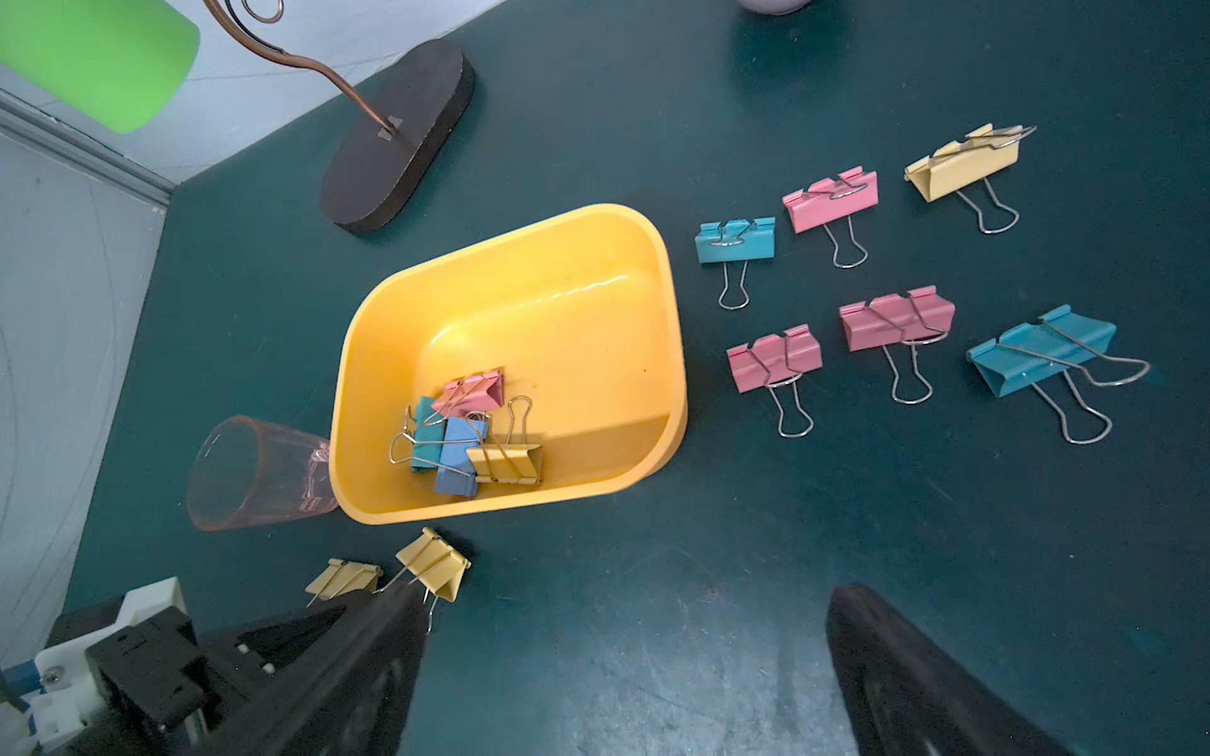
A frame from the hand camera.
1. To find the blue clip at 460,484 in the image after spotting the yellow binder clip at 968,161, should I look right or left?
left
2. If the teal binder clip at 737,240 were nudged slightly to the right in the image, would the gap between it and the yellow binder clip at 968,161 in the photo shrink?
yes
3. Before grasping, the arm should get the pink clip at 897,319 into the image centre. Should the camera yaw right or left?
right
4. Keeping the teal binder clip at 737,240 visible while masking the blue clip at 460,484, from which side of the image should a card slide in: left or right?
left
